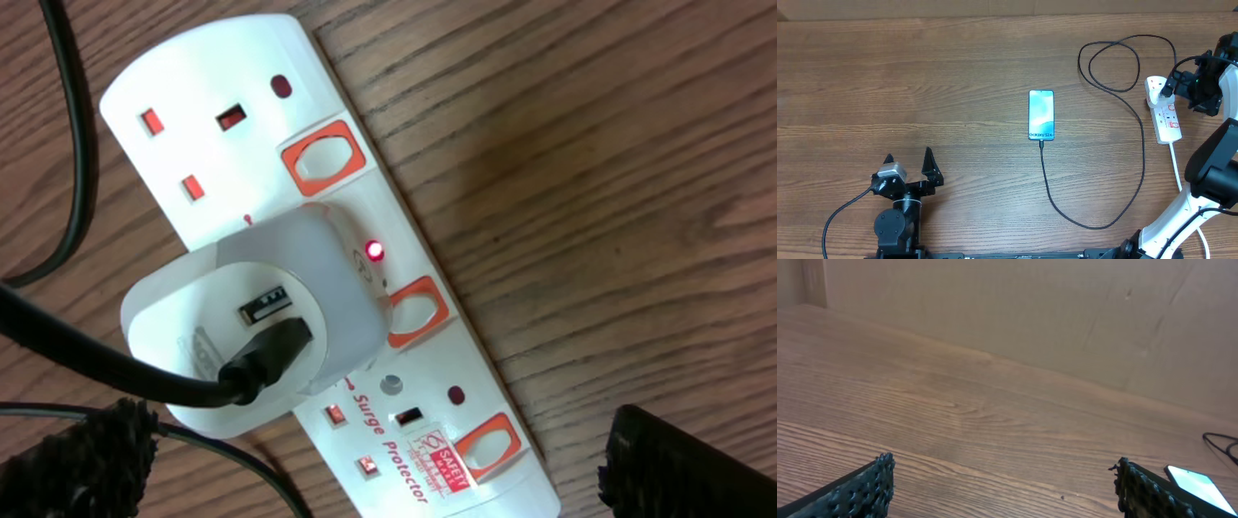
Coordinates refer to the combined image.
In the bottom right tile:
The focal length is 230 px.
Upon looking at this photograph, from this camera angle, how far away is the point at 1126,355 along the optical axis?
58.8cm

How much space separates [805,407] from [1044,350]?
481 mm

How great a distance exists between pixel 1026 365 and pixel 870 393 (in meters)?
0.354

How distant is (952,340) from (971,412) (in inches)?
11.35

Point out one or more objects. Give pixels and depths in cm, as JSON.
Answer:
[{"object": "beige wall", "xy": [1065, 317], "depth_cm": 55.4}]

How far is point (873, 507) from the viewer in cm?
8.4

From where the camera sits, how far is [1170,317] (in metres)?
0.535

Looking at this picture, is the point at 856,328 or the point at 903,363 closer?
the point at 903,363

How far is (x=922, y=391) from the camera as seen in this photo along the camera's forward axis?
1.303 feet

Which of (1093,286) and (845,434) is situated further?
(1093,286)

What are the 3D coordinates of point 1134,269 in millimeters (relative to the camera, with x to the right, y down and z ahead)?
(268, -253, 494)

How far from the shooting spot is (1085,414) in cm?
46.7

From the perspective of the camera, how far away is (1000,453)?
32.4 centimetres

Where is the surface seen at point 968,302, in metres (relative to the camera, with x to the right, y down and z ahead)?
(-0.095, -0.205, 0.555)

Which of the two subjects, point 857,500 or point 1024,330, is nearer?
point 857,500

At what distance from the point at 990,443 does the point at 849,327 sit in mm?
450

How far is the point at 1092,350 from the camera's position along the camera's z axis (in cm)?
58.9

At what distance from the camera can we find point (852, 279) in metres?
0.549
